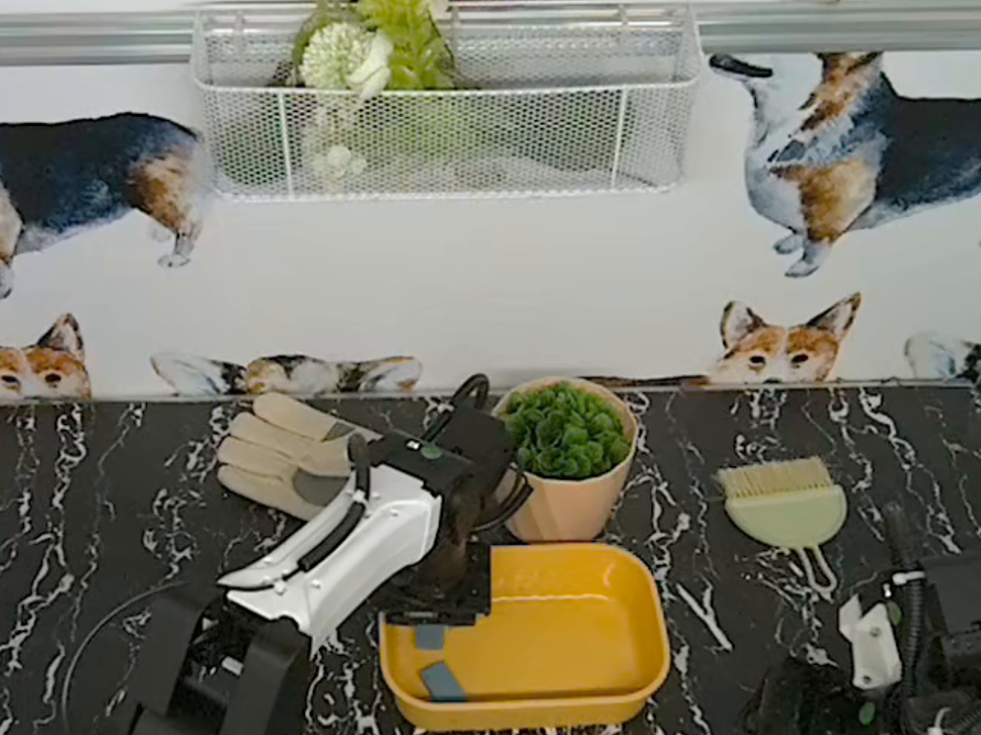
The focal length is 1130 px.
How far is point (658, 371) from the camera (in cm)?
127.7
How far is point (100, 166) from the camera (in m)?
1.056
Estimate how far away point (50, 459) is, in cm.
119.4
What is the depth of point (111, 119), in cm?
101.3
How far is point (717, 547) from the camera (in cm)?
111.4
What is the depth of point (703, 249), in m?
1.143
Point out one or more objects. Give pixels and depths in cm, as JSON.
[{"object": "artificial fern and flower", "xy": [375, 50], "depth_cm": 83.3}]
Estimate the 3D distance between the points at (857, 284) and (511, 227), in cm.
37.4
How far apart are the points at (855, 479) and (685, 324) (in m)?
0.239
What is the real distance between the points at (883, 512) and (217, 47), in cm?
76.4
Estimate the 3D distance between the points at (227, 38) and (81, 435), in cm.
47.4
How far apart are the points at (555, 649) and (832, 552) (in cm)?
29.8
